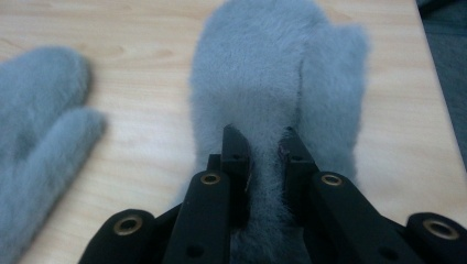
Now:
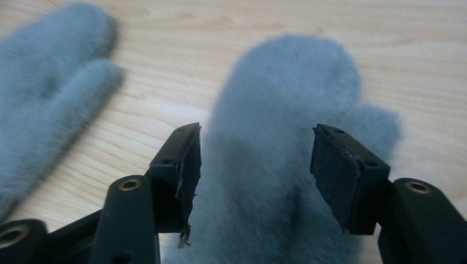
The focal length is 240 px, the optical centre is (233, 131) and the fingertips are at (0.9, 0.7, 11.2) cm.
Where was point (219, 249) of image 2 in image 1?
out of view
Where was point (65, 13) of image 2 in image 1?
[32, 57]
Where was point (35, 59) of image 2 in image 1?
[3, 114]
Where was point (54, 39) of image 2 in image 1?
[22, 87]
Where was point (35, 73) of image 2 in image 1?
[5, 129]
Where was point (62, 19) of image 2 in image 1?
[29, 64]
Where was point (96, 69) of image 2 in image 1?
[75, 118]
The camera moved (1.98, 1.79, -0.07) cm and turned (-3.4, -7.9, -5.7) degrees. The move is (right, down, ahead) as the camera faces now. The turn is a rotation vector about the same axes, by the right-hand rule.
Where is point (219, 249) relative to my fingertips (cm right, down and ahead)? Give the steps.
Match in image 1: out of view, so can't triangulate
Depth by eye ≈ 13.3 cm
Right of the camera = (x - centre x) * depth / focal length = (219 - 233) * 13.3 / 240 = -0.8 cm
Down from the camera = (y - centre y) * depth / focal length = (249 - 131) * 13.3 / 240 = 6.5 cm
Offset = (right, down, depth) - fingertips = (-0.8, 6.5, 13.3) - (0.9, 0.7, 11.2) = (-1.7, 5.8, 2.1) cm
Is that point where the fingertips would close? no
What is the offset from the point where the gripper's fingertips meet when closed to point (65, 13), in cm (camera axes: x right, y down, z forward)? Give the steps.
Match in image 1: (32, 57)
Lens distortion: small
With the camera's turn undone = (32, 57) rotated by (3.4, 7.9, 5.7) degrees = (87, 32)
Disparity in x = 87 - 65 = 22 px
Pixels from centre = 87 - 233 = -146 px
Depth = (focal length * move right - pixels from centre * move ahead) / disparity = (240 * 1.98 - (-146) * (-0.07)) / 22 = (475.2 - 10.22) / 22 = 464.98 / 22 = 21.1 cm
Right of the camera ≈ -14.9 cm
Down from the camera ≈ -10.5 cm
Offset = (right, down, depth) - fingertips = (-14.9, -10.5, 21.1) - (0.9, 0.7, 11.2) = (-15.8, -11.2, 9.9) cm
Is that point where the fingertips would close? no
